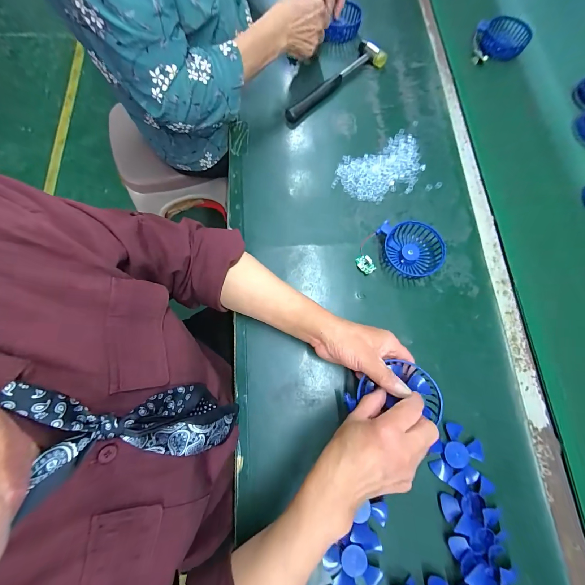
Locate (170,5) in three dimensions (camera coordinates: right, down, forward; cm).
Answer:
(-16.6, -39.2, 37.6)

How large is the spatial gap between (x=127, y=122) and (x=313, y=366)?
2.443 ft

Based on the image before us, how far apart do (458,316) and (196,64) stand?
0.532 metres

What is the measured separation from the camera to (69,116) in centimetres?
135.5

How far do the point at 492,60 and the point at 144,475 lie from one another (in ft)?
2.954

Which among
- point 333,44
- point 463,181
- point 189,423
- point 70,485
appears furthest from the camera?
point 333,44

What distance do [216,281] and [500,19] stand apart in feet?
2.530

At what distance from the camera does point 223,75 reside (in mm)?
420

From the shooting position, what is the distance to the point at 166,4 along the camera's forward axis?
1.178ft

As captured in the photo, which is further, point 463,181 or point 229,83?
point 463,181

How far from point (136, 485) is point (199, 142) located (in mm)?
613

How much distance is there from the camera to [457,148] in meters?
0.497

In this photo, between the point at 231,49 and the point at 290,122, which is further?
the point at 290,122

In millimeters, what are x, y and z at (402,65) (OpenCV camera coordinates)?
(224, -460, 557)

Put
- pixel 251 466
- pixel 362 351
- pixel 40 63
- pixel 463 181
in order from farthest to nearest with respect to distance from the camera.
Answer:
pixel 40 63 > pixel 463 181 > pixel 251 466 > pixel 362 351

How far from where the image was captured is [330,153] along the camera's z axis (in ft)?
1.624

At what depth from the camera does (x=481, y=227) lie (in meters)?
0.458

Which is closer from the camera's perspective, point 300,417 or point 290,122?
point 300,417

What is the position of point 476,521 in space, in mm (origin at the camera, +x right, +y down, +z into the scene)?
(225, 281, 325)

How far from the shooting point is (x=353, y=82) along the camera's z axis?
0.543 m

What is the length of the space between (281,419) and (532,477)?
0.337 meters

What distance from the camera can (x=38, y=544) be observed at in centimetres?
16.1

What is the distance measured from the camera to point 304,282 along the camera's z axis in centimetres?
42.7
